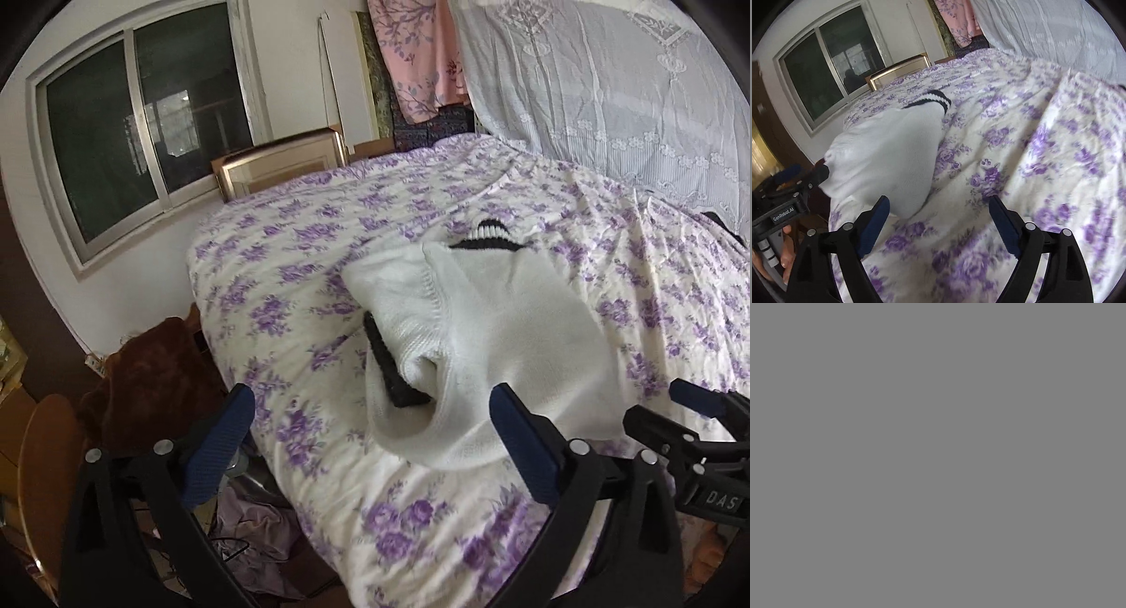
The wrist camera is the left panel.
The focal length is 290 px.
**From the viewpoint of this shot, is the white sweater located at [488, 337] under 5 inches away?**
Nope

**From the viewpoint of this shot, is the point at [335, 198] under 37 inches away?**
Yep

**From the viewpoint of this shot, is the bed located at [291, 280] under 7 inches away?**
Nope

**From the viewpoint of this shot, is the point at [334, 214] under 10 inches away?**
Nope

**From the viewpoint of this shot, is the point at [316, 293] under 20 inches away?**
Yep

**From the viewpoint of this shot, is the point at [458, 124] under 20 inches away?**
Nope

